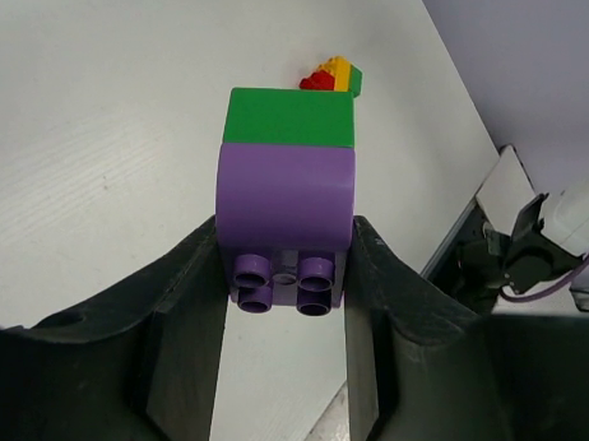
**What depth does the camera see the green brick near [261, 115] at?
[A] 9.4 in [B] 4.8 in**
[B] 4.8 in

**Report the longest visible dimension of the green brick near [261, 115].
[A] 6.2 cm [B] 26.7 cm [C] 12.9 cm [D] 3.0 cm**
[D] 3.0 cm

